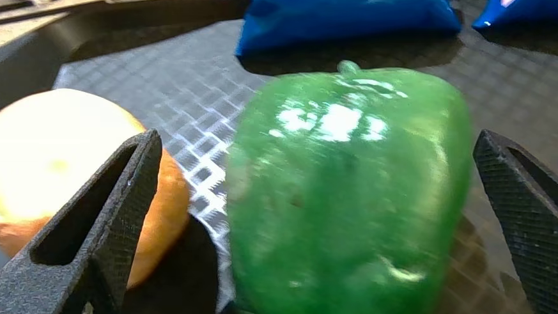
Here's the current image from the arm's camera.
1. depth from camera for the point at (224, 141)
about 0.213m
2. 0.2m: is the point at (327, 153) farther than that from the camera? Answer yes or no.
no
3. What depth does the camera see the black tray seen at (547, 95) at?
about 0.200m
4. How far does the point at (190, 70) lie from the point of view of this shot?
about 0.244m
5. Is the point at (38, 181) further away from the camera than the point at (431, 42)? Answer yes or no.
no
